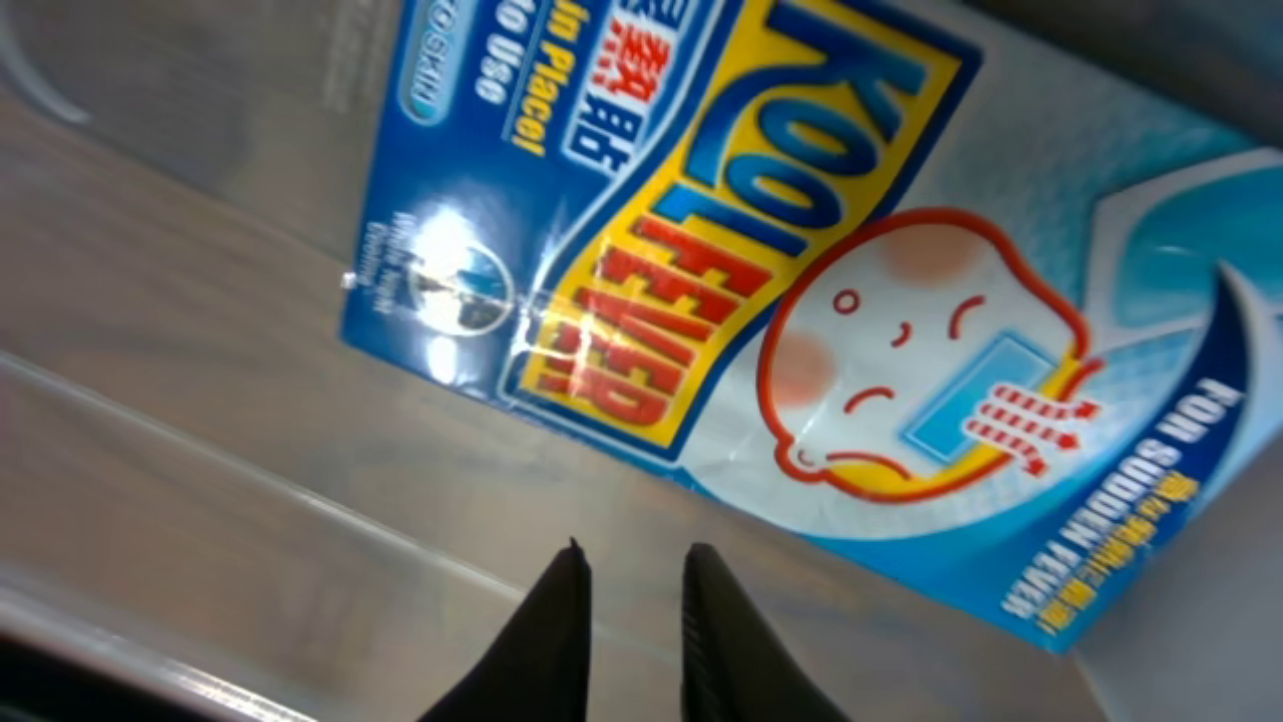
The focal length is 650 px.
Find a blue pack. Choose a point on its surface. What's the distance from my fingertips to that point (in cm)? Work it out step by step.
Where the fingertips would meet: at (634, 597), depth ≈ 9.5 cm
Blue pack: at (804, 241), depth ≈ 10.5 cm
Ahead = object depth - fingertip depth = 10.5 - 9.5 = 1.0 cm
Right of the fingertips ≈ 2.7 cm
Down from the fingertips ≈ -5.4 cm
Straight-line distance = sqrt(ahead^2 + right^2 + down^2) = sqrt(1.0^2 + 2.7^2 + (-5.4)^2) = 6.1 cm
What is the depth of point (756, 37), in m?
0.092
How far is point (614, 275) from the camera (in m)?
0.113
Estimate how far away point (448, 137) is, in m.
0.106
